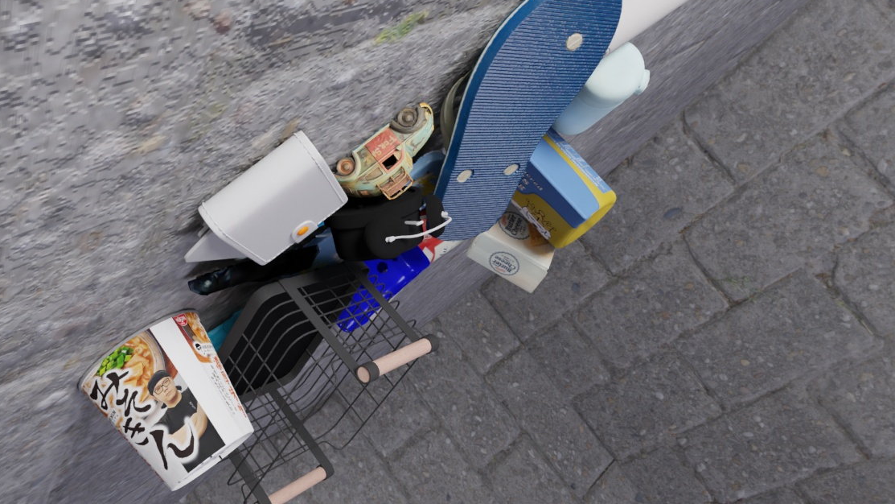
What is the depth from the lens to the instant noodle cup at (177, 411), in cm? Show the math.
Edges: (128, 337), (219, 461)
True span across the view ≈ 13.9 cm
Span in the image = √((219 − 128)² + (461 − 337)²) = 154 px
Focal length ≈ 740 px
Distance = focal length × true span ÷ span in the image = 740 × 13.9 ÷ 154 = 66.8 cm
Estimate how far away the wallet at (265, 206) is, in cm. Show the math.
Edges: (187, 262), (324, 159)
True span across the view ≈ 12.4 cm
Span in the image = √((324 − 187)² + (262 − 159)²) = 171 px
Distance = focal length × true span ÷ span in the image = 740 × 12.4 ÷ 171 = 53.7 cm
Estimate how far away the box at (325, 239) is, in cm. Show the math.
Edges: (309, 266), (441, 168)
True span across the view ≈ 16.9 cm
Span in the image = √((441 − 309)² + (266 − 168)²) = 164 px
Distance = focal length × true span ÷ span in the image = 740 × 16.9 ÷ 164 = 76.3 cm
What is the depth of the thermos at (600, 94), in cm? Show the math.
Edges: (552, 126), (644, 65)
True span across the view ≈ 12.0 cm
Span in the image = √((644 − 552)² + (126 − 65)²) = 110 px
Distance = focal length × true span ÷ span in the image = 740 × 12.0 ÷ 110 = 80.7 cm
